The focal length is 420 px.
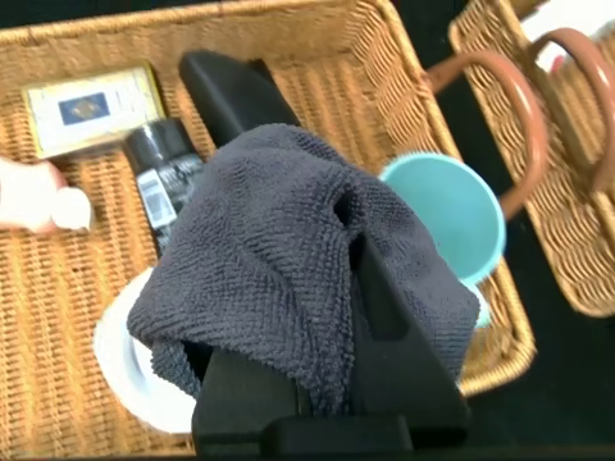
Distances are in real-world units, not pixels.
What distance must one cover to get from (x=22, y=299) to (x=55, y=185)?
0.276 ft

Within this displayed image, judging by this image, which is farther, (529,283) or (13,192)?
(529,283)

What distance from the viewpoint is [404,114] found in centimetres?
33.6

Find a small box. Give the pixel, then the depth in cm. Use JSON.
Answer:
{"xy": [92, 106], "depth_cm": 29.5}

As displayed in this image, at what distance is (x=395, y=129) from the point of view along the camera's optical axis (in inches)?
13.93

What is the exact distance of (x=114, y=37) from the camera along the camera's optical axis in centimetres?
28.0

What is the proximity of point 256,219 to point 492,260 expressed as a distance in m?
0.192

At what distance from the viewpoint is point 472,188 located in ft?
0.852

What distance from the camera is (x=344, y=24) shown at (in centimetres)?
34.7

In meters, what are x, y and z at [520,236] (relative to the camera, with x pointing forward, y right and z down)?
(0.365, 0.178, 0.005)

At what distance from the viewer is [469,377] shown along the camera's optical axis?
259 mm

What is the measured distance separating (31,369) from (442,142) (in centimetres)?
32.4

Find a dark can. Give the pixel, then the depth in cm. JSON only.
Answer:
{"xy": [162, 186], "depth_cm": 27.3}

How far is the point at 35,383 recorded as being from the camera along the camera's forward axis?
25.9 cm

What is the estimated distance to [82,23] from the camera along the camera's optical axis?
0.266m

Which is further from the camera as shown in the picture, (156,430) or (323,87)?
(323,87)

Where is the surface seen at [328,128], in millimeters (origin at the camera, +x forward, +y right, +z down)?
(358, 17, -87)

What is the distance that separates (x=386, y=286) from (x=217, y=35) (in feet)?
0.956

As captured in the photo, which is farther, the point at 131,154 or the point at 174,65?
the point at 174,65
